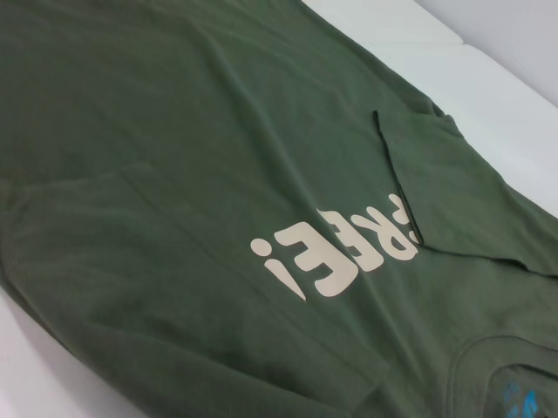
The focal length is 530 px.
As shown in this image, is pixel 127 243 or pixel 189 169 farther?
pixel 189 169

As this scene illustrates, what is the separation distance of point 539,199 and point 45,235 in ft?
1.518

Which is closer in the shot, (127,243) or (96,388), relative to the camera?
(96,388)

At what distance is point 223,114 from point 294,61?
6.09 inches

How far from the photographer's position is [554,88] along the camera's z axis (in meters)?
0.805

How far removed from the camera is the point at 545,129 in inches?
27.56

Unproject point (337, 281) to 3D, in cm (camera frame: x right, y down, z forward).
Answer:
(3.9, 4.3, 32.4)

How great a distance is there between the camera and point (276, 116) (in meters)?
0.438

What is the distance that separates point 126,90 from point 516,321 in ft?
1.042

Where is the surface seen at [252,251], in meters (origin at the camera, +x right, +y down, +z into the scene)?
(-0.012, 0.023, 0.313)

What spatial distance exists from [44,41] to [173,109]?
10.3cm

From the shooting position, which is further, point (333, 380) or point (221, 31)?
point (221, 31)

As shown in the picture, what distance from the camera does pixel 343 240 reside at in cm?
35.6

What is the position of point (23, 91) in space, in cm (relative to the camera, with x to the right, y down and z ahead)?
(-15.6, -7.6, 33.7)

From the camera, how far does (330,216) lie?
14.56 inches

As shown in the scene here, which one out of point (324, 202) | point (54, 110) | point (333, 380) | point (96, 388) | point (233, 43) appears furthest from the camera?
point (233, 43)

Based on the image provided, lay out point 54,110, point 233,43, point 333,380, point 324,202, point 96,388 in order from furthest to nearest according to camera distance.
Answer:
1. point 233,43
2. point 324,202
3. point 54,110
4. point 333,380
5. point 96,388

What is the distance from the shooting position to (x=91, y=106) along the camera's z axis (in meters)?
0.352

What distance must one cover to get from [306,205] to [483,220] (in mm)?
176

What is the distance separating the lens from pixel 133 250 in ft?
0.911

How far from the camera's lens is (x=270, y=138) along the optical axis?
0.405m

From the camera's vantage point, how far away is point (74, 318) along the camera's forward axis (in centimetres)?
23.4

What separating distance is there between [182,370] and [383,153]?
11.60 inches
